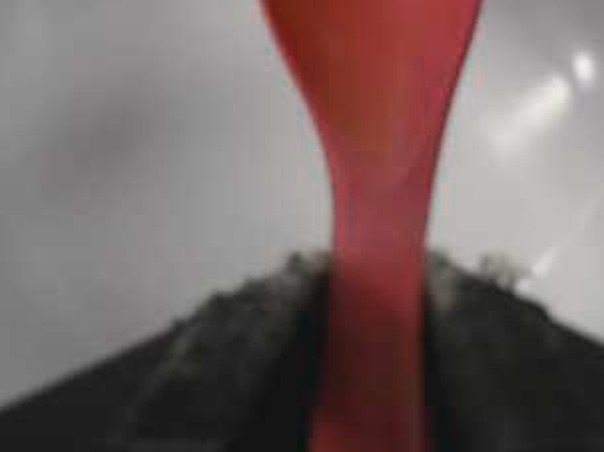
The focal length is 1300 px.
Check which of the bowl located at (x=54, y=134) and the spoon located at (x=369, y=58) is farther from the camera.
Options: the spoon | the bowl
the bowl
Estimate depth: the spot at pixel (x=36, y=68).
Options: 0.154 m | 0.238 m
0.238 m
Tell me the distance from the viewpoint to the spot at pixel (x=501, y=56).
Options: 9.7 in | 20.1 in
9.7 in
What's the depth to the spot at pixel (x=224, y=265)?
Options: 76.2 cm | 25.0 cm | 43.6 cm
25.0 cm
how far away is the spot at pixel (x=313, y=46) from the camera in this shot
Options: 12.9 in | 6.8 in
6.8 in
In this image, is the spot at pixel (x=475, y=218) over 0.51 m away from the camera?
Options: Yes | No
No
